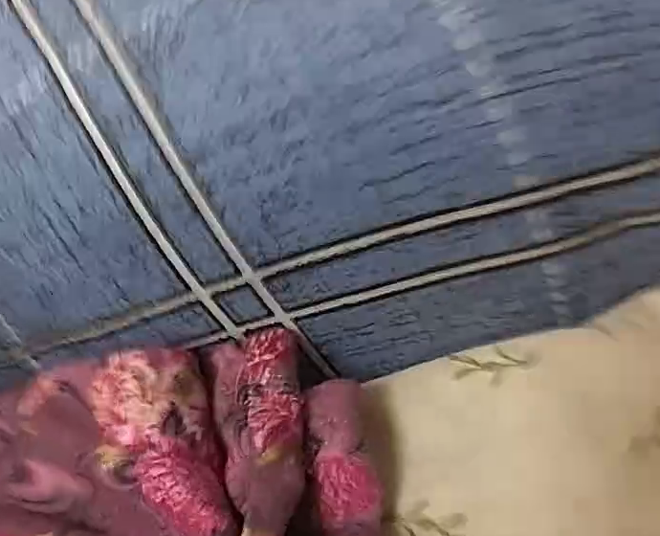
[INFO] closer to camera (the blue blanket at (222, 51) vs the cream sheet at (652, 529)): the cream sheet
[INFO] the spot at pixel (607, 413) camera distance: 4.9 inches
[INFO] the cream sheet at (652, 529) / the blue blanket at (222, 51) distance: 5.7 inches
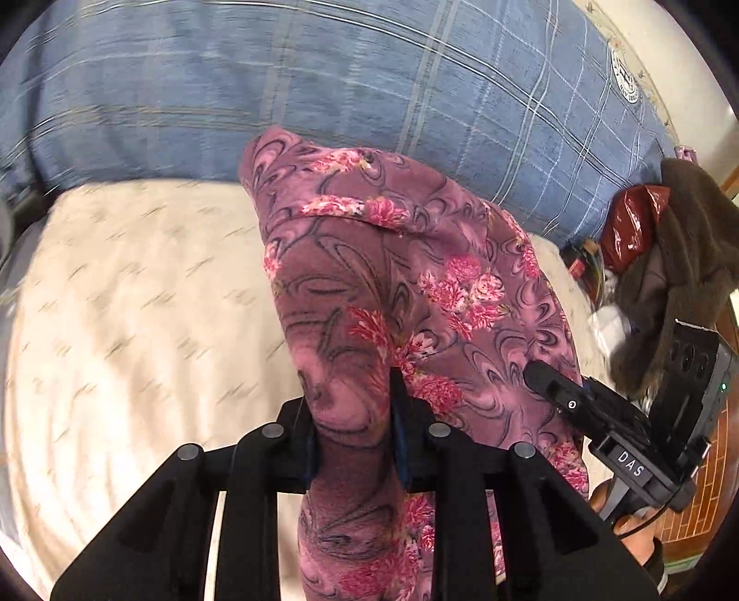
[INFO] closer to camera (the cream bedsheet at (139, 301) vs the spot at pixel (528, 207)): the cream bedsheet at (139, 301)
[INFO] the blue plaid quilt at (324, 79) camera distance: 9.7 inches
[INFO] the blue plaid quilt at (324, 79) / the spot at pixel (528, 207) distance: 14.7 inches
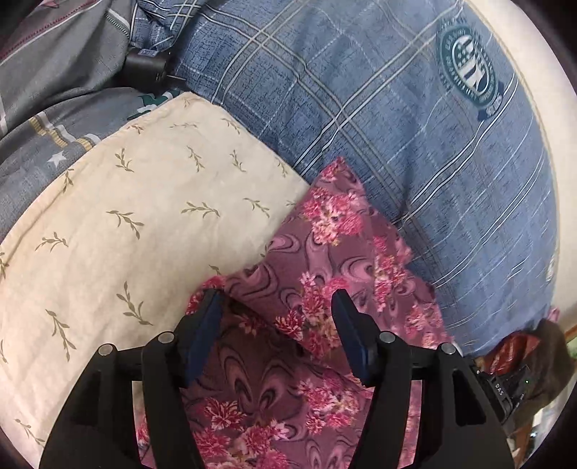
[INFO] closer to camera (the cream cloth at (144, 217) vs the spot at pixel (299, 108)): the cream cloth at (144, 217)
[INFO] the blue plaid bedsheet at (379, 126) camera distance: 8.2 inches
[INFO] the cream cloth at (144, 217) / the spot at pixel (431, 157) distance: 11.7 inches
